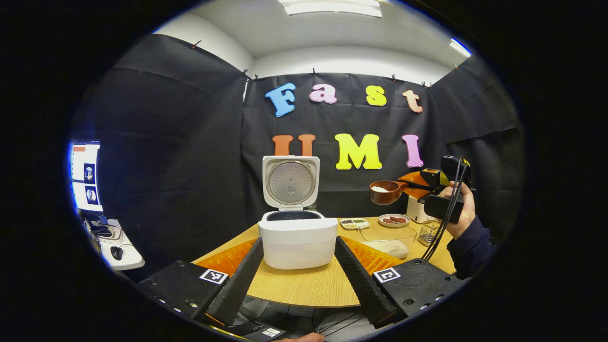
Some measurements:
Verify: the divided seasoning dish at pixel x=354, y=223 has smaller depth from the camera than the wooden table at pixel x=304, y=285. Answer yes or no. No
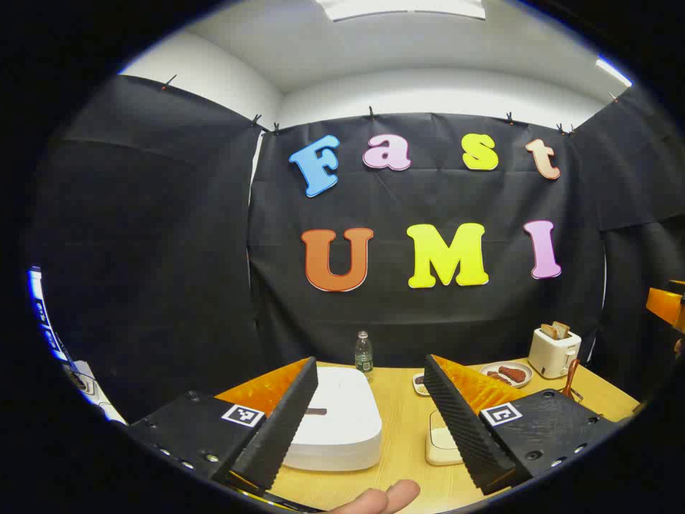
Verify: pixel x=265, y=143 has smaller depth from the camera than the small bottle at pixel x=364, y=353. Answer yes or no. No
